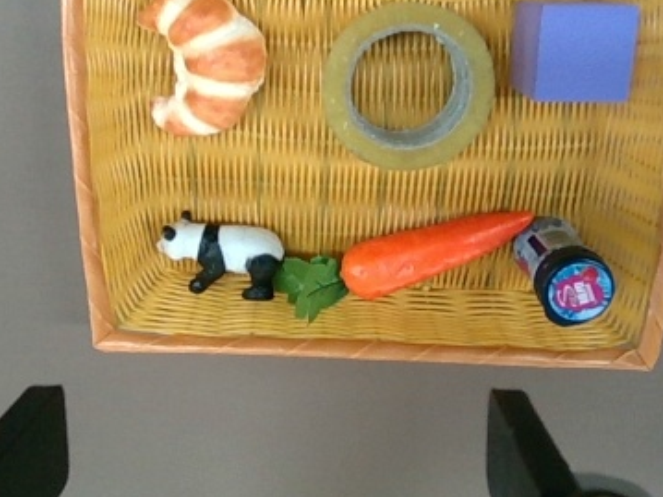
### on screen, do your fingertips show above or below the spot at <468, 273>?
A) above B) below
B) below

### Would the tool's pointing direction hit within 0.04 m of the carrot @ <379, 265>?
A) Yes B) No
B) No

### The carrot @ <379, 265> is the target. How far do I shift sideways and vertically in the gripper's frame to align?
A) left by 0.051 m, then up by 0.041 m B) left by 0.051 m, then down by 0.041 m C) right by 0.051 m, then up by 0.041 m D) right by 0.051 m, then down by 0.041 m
D) right by 0.051 m, then down by 0.041 m

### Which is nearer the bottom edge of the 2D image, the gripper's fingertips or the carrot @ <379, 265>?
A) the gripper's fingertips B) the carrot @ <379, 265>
A) the gripper's fingertips

